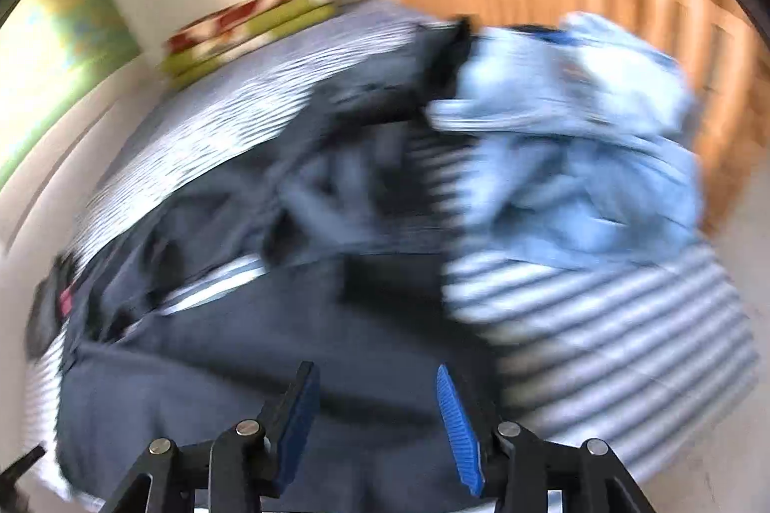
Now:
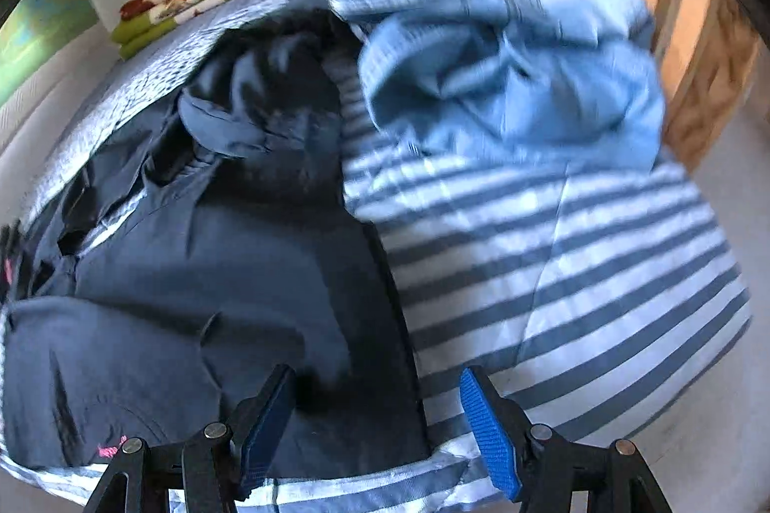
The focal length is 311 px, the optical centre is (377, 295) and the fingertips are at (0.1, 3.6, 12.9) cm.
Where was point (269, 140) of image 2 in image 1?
[381, 245]
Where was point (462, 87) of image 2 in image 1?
[543, 200]
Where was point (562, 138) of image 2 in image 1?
[618, 243]
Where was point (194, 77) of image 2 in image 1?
[298, 163]
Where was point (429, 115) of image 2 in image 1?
[513, 224]
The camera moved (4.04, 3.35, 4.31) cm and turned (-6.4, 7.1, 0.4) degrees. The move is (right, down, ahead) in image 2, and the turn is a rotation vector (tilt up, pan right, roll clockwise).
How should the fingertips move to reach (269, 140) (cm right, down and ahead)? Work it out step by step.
Match in image 1: (381, 245)
Lens distortion: too large to triangulate
Depth by eye ≈ 16.8 cm
Right of the camera ≈ -6.8 cm
Down from the camera ≈ -9.7 cm
From the fingertips = (right, down, depth) − fingertips = (-6.8, -9.7, 16.8) − (0.1, 3.6, 12.9) = (-6.9, -13.3, 3.9) cm
If I closed now, would that point be between the fingertips? no
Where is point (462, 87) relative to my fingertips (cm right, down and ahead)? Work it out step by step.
Match in image 1: (543, 200)
Lens distortion: too large to triangulate
Depth by eye ≈ 14.3 cm
Right of the camera ≈ 4.8 cm
Down from the camera ≈ -11.9 cm
From the fingertips = (right, down, depth) − fingertips = (4.8, -11.9, 14.3) − (0.1, 3.6, 12.9) = (4.7, -15.5, 1.4) cm
If I closed now, would that point be between the fingertips? no
